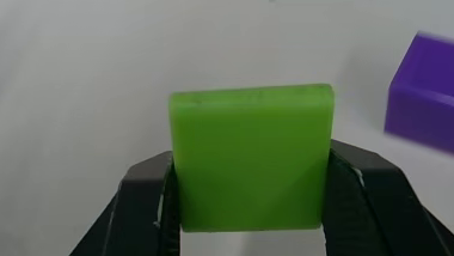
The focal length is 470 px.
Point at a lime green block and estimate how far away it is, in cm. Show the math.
Location: (251, 147)
Edge pixels: (175, 161), (327, 156)
Size in the image = √((327 − 175)² + (161 − 156)²) = 152 px
True size ≈ 2.8 cm
Depth = focal length × true size ÷ size in the image = 470 × 2.8 ÷ 152 = 8.7 cm
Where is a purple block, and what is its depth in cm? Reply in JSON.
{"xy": [442, 80], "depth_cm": 15.9}
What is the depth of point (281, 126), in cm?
8.3
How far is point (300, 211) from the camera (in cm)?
9.2
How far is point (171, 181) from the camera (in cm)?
8.4
